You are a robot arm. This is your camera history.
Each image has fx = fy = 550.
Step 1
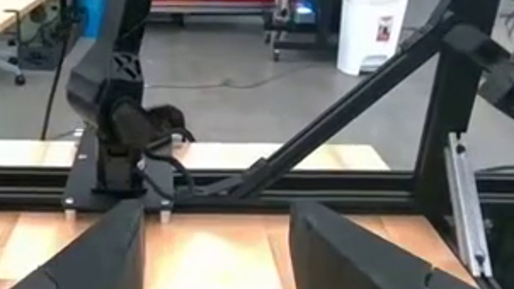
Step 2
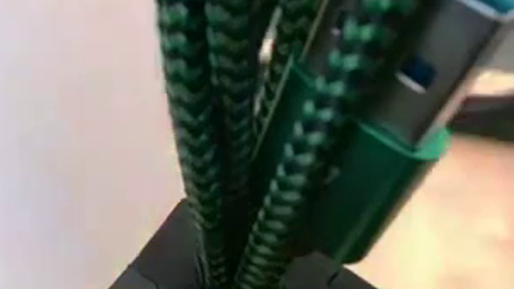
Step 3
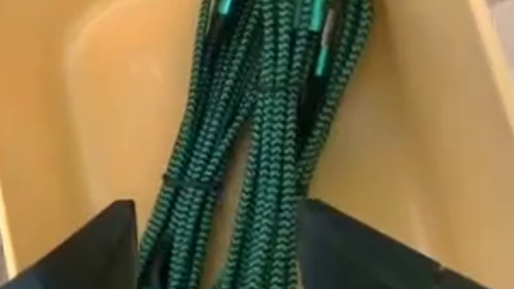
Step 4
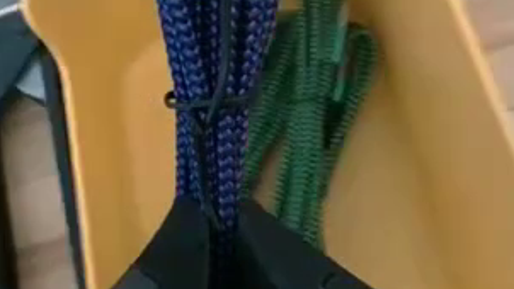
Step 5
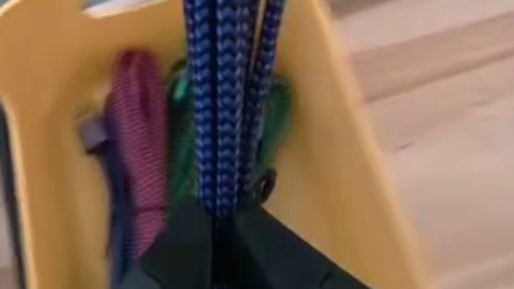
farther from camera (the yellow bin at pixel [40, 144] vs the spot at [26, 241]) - The yellow bin at pixel [40, 144].
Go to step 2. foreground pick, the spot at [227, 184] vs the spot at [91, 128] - The spot at [227, 184].
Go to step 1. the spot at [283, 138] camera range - 276.3 centimeters.
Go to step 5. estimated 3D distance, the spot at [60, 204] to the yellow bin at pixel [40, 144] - 3.1 centimeters.
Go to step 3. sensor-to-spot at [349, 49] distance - 19.1 centimeters.
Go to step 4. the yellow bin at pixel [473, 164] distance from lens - 19.7 centimeters.
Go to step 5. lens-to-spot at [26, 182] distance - 23.5 centimeters.
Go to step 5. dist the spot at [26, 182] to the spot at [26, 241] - 2.8 centimeters.
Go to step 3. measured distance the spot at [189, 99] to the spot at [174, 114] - 1.3 centimeters.
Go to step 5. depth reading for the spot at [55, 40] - 25.0 centimeters.
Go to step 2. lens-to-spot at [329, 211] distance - 7.5 centimeters.
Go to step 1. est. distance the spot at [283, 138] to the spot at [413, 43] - 216.3 centimeters.
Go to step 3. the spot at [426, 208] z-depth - 19.5 centimeters.
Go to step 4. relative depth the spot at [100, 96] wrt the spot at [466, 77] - 6.0 centimeters.
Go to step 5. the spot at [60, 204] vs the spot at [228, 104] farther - The spot at [60, 204].
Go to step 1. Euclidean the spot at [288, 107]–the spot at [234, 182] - 249.5 centimeters.
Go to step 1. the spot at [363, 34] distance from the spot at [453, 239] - 320.5 centimeters.
